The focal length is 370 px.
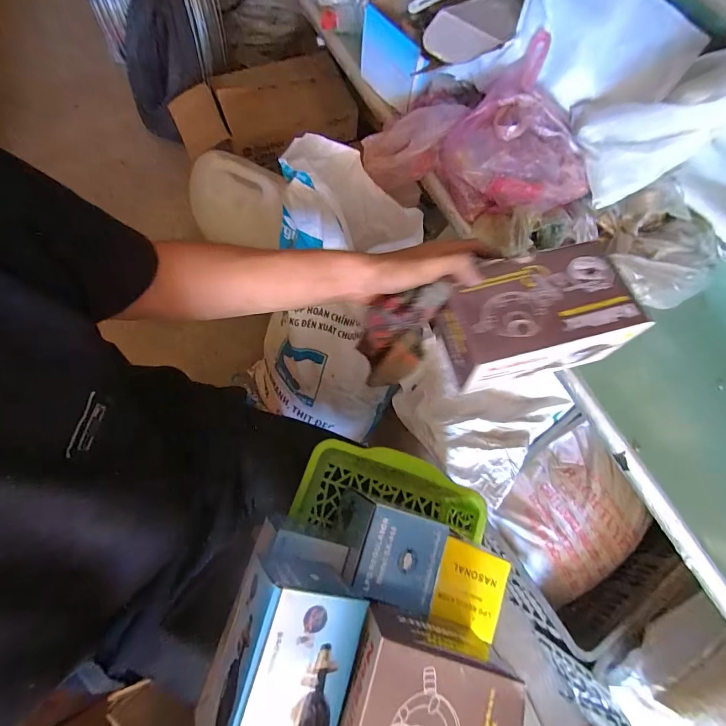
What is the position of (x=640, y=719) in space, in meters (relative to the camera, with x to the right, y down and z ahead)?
(0.482, 0.619, 0.634)

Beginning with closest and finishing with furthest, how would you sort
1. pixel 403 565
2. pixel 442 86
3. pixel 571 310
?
pixel 403 565 → pixel 571 310 → pixel 442 86

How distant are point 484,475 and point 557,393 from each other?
0.254m

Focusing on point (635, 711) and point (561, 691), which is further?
point (561, 691)

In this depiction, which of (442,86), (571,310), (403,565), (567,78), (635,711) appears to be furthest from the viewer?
(635,711)

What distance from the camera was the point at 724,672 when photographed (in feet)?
1.944

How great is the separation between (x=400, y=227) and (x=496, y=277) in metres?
0.278

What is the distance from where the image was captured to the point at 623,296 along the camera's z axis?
1.149ft

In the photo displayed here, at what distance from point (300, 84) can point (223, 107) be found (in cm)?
23.3

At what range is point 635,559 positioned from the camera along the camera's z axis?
832 mm

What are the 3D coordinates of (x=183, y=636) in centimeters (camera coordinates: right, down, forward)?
(-20.6, 31.4, 41.9)

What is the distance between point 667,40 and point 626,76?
5.5 centimetres

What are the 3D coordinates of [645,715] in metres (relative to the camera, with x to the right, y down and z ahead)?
(0.481, 0.600, 0.622)

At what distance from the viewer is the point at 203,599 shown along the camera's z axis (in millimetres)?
444

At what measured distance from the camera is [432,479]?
42.8 centimetres

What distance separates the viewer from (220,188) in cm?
82.2

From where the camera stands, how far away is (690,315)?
55.6 centimetres

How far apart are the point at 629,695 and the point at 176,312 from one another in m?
0.952

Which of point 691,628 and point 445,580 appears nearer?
point 445,580

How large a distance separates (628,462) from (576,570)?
52.8 cm

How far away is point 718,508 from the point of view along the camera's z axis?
0.524 m

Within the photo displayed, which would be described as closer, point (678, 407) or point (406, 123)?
point (406, 123)

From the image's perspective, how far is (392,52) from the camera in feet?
1.928
